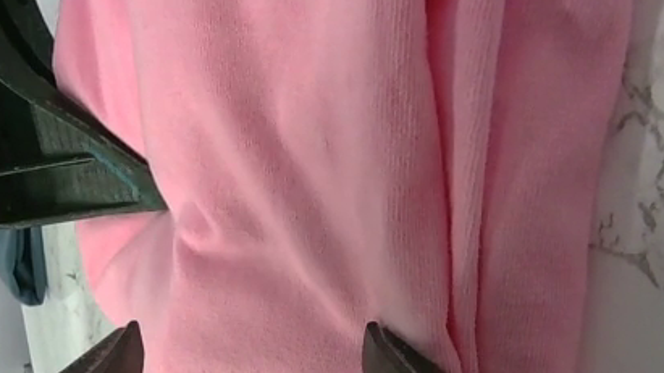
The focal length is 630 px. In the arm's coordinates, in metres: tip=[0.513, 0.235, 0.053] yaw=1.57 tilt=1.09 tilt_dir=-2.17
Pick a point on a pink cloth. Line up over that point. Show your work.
Pink cloth: pixel (357, 67)
Spot straight below the gripper: (310, 325)
Offset right in the image ≈ 0.018 m
Offset up in the image ≈ 0.063 m
Image right, in the arm's axes = (cos(yaw), sin(yaw)) = (cos(1.57), sin(1.57)) = (0.001, 1.000)
Image up, in the arm's axes = (-sin(yaw), cos(yaw)) = (-1.000, 0.001)
Move = offset right × image right + offset up × image up = 0.018 × (0.001, 1.000) + 0.063 × (-1.000, 0.001) = (-0.063, 0.018) m
New position = tip + move = (0.513, 0.235) + (-0.063, 0.018) = (0.450, 0.253) m
Distance to move = √((-0.063)² + 0.018²) = 0.066 m
Lined up to begin with (within 0.02 m)? 0.066 ≥ 0.02, so no
